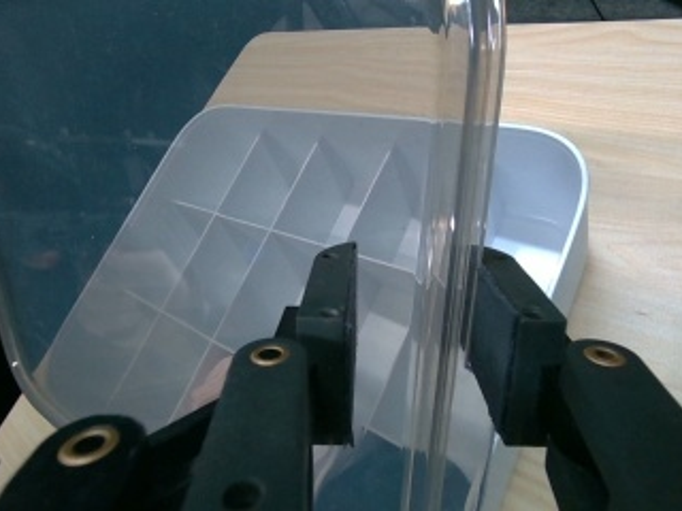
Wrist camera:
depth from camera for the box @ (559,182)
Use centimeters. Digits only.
23

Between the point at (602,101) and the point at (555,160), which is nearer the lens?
point at (555,160)

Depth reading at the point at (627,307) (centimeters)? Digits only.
23

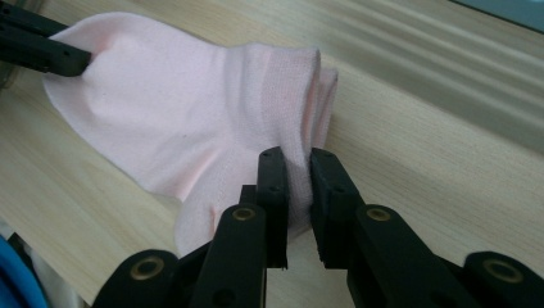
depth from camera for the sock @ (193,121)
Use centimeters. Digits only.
14

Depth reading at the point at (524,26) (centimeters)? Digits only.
12

